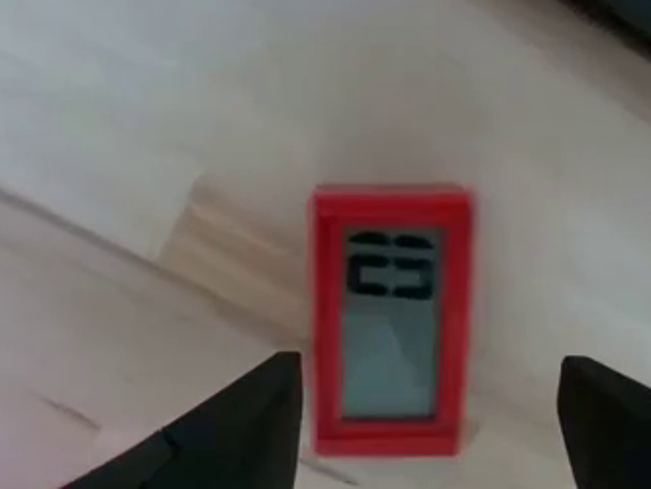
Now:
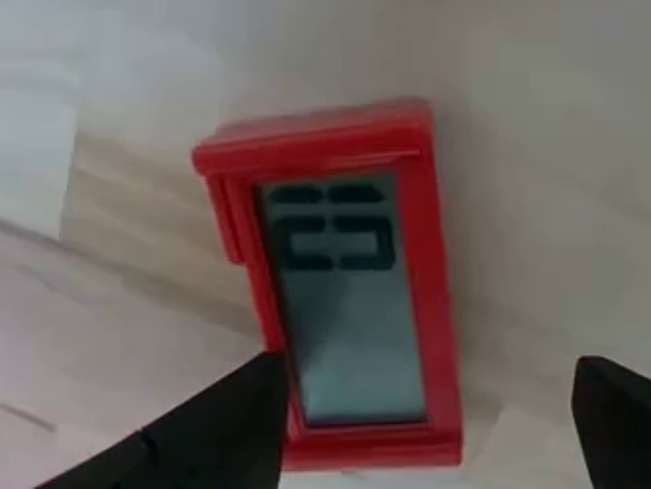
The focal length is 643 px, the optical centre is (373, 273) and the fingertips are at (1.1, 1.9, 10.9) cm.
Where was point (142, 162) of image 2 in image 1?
[239, 210]
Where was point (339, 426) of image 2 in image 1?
[365, 421]
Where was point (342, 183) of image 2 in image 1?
[405, 233]
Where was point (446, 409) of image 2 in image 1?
[450, 411]
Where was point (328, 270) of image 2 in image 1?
[382, 296]
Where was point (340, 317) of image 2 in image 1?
[384, 333]
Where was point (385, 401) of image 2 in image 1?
[404, 404]
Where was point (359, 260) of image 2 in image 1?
[407, 290]
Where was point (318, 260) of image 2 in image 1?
[377, 287]
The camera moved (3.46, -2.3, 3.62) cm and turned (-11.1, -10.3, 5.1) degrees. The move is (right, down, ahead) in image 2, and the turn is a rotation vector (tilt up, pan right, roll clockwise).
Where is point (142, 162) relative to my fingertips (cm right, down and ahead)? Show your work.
Match in image 1: (239, 210)
Lens distortion: small
Corrected for the turn = (239, 210) rotated by (11.1, 10.3, -5.1) degrees = (343, 90)
Disparity in x = 343 - 142 = 201 px
Pixels from centre = 343 - 373 = -30 px
Depth = (focal length · move right - pixels from centre · move ahead) / disparity = (643 · 3.46 - (-30) · 3.62) / 201 = (2224.78 - (-108.6)) / 201 = 2333.38 / 201 = 11.6 cm
Right of the camera = (x - centre x) · depth / focal length = (142 - 373) · 11.6 / 643 = -4.2 cm
Down from the camera = (y - centre y) · depth / focal length = (162 - 273) · 11.6 / 643 = -2.0 cm
From the fingertips = (right, down, depth) - fingertips = (-4.2, -2.0, 11.6) - (1.1, 1.9, 10.9) = (-5.3, -3.9, 0.7) cm
Is that point where the fingertips would close? no
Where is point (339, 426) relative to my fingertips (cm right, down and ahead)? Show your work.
Match in image 1: (365, 421)
Lens distortion: small
Corrected for the turn = (365, 421) rotated by (11.1, 10.3, -5.1) degrees = (488, 290)
Disparity in x = 488 - 339 = 149 px
Pixels from centre = 488 - 373 = 115 px
Depth = (focal length · move right - pixels from centre · move ahead) / disparity = (643 · 3.46 - 115 · 3.62) / 149 = (2224.78 - 416.3) / 149 = 1808.48 / 149 = 12.1 cm
Right of the camera = (x - centre x) · depth / focal length = (339 - 373) · 12.1 / 643 = -0.6 cm
Down from the camera = (y - centre y) · depth / focal length = (426 - 273) · 12.1 / 643 = 2.9 cm
From the fingertips = (right, down, depth) - fingertips = (-0.6, 2.9, 12.1) - (1.1, 1.9, 10.9) = (-1.7, 1.0, 1.2) cm
Is that point where the fingertips would close? maybe
